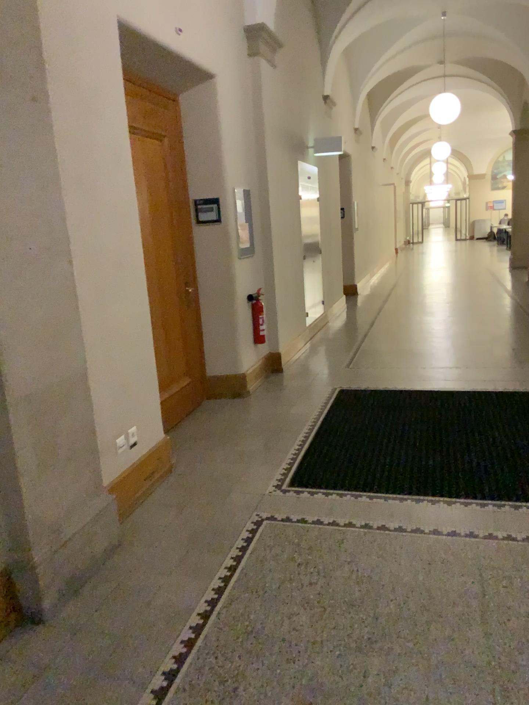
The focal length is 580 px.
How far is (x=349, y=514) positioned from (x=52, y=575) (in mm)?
1434

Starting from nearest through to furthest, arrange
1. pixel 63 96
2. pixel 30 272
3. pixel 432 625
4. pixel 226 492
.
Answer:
pixel 432 625, pixel 30 272, pixel 63 96, pixel 226 492

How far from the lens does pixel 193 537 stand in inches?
113

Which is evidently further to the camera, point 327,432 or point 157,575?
point 327,432

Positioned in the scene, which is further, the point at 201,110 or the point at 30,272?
the point at 201,110

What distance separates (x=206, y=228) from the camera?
4953 millimetres

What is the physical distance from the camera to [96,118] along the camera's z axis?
298 cm

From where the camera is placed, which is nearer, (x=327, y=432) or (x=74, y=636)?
(x=74, y=636)

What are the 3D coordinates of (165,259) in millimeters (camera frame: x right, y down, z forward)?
(-732, -642, 4355)

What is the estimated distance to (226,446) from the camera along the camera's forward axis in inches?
159

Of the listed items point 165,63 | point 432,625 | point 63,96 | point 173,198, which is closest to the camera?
point 432,625

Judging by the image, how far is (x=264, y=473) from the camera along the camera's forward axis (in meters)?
3.53

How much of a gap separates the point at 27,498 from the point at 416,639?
154 centimetres

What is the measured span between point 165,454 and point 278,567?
1.36 m

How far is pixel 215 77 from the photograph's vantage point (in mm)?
4688

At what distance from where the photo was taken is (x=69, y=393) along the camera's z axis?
253cm

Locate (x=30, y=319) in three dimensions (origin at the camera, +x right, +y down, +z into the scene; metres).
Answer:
(-0.91, -0.10, 2.29)

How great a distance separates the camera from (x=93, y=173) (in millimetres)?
2951

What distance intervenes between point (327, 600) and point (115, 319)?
5.74 feet

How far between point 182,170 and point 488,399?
305 cm

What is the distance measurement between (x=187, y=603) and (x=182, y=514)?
773 mm

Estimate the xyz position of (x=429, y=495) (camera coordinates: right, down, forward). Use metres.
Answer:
(0.89, 0.81, 3.11)

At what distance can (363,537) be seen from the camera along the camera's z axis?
276 cm
